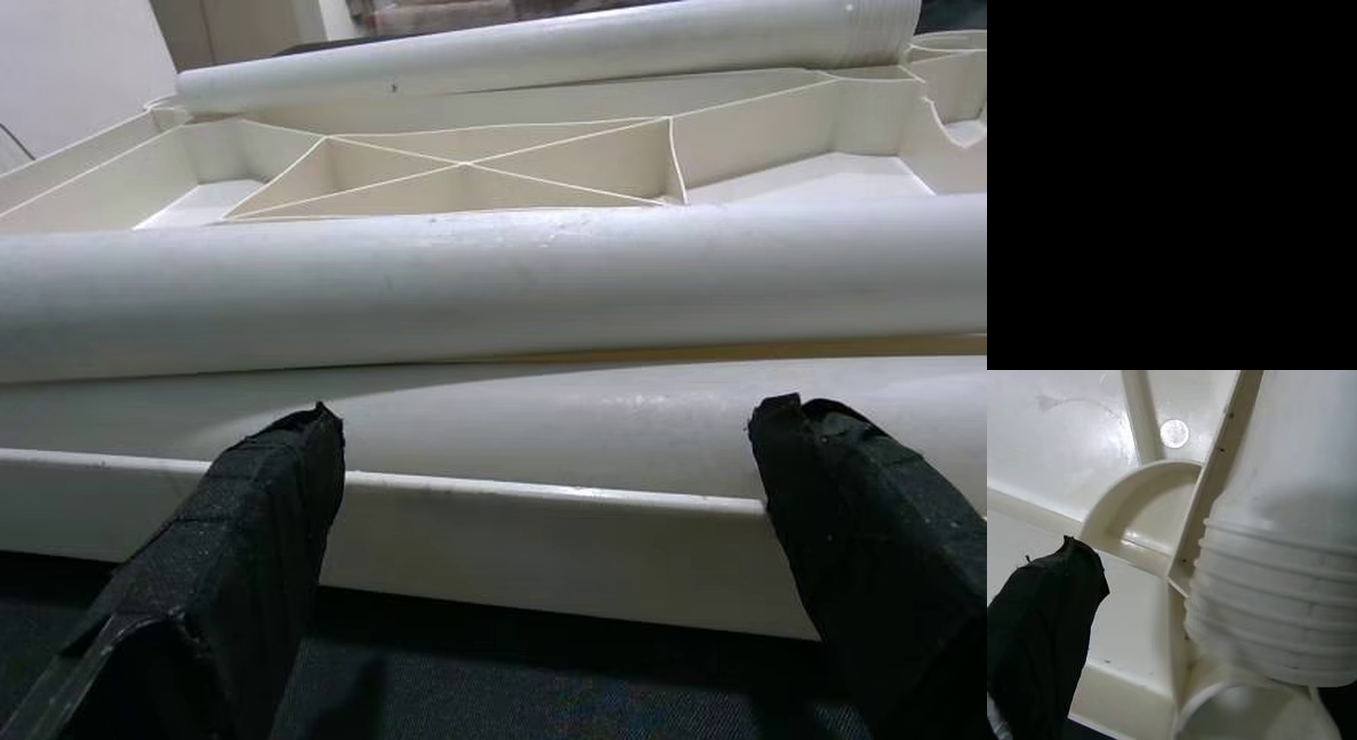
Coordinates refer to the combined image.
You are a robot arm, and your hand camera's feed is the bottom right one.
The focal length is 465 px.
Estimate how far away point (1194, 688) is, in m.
0.16
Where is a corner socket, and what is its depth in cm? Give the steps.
Pixel: (1256, 737)
Opposite edges: (1178, 716), (1327, 716)
Size in the image = 1327 - 1178 = 149 px
Real size ≈ 5.1 cm
Depth = focal length · real size / size in the image = 465 · 5.1 / 149 = 15.9 cm
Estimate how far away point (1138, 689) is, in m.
0.18
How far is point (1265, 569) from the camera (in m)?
0.11
